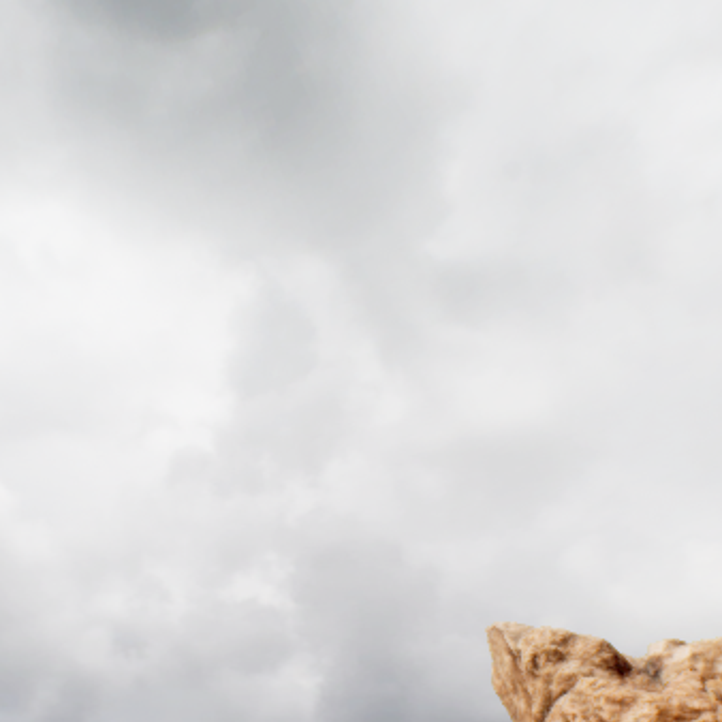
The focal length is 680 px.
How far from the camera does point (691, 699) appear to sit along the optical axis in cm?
5702

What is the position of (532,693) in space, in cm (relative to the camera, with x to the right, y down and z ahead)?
(1623, 3355, 6641)

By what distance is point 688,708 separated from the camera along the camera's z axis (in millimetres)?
56008

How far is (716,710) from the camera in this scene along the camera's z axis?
5657 centimetres

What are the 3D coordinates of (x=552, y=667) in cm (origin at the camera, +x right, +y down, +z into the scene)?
(1805, 3110, 6715)

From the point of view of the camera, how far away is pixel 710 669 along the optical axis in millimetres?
66885

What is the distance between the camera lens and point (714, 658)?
221ft

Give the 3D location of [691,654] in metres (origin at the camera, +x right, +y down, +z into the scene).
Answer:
(30.79, 29.47, 68.42)

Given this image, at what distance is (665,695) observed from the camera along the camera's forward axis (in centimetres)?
6058

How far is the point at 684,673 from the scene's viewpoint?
220ft

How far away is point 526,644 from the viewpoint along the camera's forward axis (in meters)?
71.2

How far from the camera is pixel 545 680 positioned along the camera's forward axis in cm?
6634
